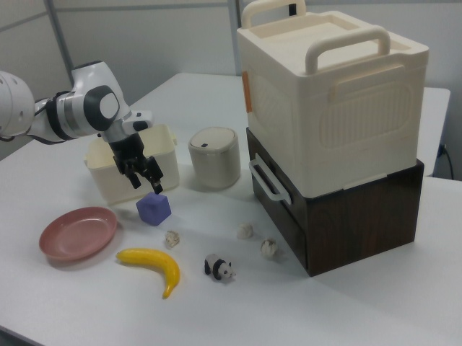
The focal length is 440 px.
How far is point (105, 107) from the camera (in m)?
0.92
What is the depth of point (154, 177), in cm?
105.7
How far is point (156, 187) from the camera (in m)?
1.09
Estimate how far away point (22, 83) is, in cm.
70.4
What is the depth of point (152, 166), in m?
1.06
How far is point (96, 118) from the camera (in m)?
0.90
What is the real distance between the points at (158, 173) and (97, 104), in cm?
24.4
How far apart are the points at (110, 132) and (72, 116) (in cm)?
12.7
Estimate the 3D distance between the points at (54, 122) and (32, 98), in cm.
19.3
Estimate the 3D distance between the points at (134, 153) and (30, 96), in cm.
36.0
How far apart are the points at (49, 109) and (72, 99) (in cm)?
5.7
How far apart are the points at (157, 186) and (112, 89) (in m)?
0.26
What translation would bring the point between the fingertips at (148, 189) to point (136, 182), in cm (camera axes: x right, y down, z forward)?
-3.6, -1.8, 2.1
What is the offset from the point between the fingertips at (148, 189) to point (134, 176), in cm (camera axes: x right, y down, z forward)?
-3.9, -3.2, 1.5
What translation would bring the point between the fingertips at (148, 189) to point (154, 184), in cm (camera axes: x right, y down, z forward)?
2.4, -1.3, -5.1
